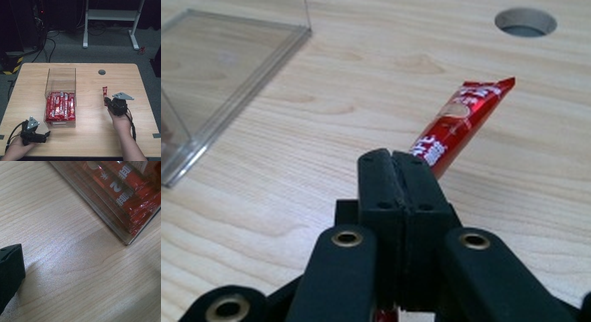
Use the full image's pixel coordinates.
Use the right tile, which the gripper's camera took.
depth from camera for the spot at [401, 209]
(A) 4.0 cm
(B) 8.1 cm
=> (B)
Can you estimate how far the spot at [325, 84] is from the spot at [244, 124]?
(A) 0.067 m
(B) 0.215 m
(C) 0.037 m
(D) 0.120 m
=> (A)
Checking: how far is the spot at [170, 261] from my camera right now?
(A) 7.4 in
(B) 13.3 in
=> (A)
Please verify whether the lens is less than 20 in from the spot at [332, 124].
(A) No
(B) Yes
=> (B)
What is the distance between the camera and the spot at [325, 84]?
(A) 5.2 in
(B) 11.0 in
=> (B)
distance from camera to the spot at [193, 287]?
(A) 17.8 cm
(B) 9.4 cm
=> (A)
